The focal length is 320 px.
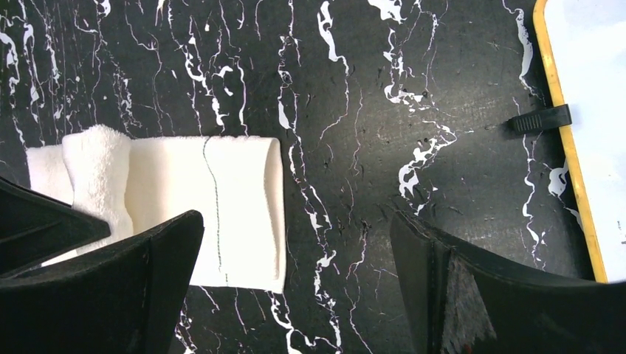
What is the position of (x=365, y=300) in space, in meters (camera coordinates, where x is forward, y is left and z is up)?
(0.289, -0.047, -0.109)

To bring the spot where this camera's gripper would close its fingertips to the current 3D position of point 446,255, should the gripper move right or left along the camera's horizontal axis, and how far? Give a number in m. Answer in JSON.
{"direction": "right", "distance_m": 0.046}

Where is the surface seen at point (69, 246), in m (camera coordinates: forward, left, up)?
(0.239, 0.184, -0.050)

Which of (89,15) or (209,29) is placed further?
(89,15)

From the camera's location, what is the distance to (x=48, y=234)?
230mm

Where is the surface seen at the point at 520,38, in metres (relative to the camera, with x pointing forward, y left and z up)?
(0.233, -0.152, 0.104)

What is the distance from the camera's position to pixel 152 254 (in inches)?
3.92

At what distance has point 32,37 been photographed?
0.395 metres

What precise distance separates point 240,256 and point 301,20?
0.762ft

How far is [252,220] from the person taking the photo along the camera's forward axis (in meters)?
0.316

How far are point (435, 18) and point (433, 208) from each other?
15.1 centimetres

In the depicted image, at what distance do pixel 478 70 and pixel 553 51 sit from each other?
4.9 cm

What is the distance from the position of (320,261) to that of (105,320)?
234 millimetres

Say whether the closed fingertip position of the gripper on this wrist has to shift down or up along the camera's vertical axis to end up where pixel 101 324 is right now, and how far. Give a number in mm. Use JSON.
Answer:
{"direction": "down", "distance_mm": 17}

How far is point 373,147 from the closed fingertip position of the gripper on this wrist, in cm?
14.6

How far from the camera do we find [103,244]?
0.256 m

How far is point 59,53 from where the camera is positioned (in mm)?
384

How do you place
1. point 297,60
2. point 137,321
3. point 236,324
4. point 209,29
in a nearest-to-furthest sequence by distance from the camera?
point 137,321 < point 297,60 < point 209,29 < point 236,324

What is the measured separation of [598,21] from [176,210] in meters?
0.372

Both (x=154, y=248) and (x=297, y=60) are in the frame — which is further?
(x=297, y=60)

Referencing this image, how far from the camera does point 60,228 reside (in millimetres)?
235

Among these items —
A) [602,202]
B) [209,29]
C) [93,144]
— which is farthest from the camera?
[209,29]

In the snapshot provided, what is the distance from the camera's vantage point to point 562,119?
197 millimetres

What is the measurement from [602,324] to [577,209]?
23.8 cm

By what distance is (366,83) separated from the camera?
10.67 inches

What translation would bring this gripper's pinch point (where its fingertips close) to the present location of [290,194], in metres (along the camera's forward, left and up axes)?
(0.154, 0.013, 0.004)

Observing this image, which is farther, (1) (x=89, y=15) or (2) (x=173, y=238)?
(1) (x=89, y=15)
